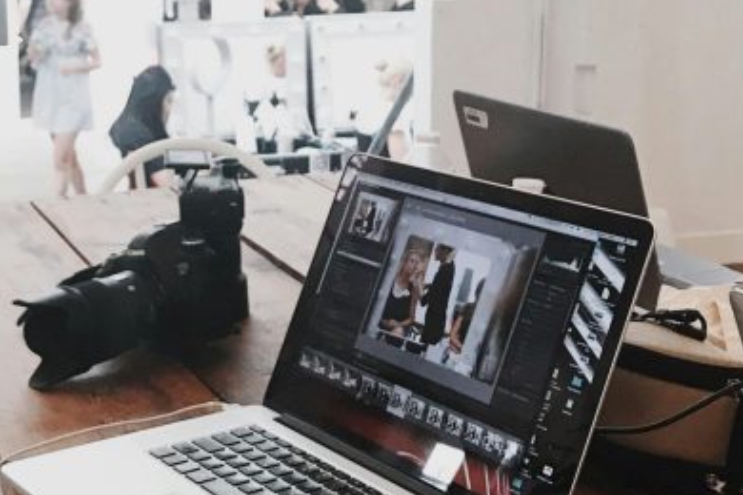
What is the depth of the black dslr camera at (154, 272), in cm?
170.2
